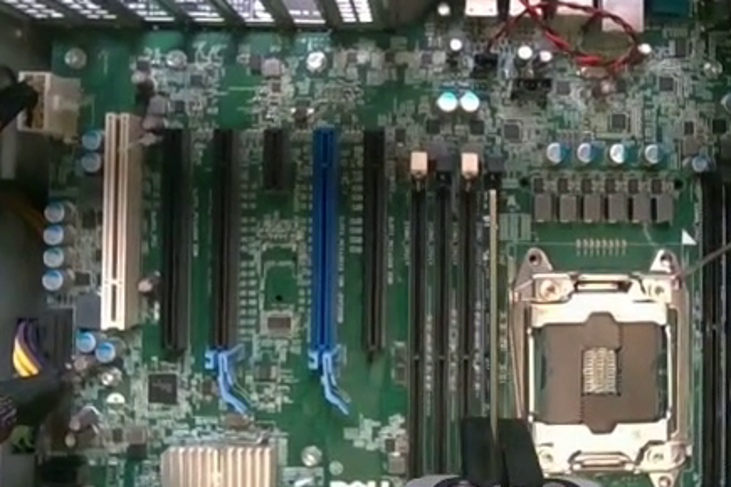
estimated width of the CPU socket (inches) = 3.0
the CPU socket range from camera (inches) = 11.0
